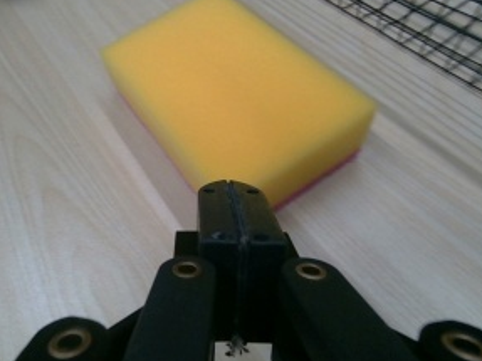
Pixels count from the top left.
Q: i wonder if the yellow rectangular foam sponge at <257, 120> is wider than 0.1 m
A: no
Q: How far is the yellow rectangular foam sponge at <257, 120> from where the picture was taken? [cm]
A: 14
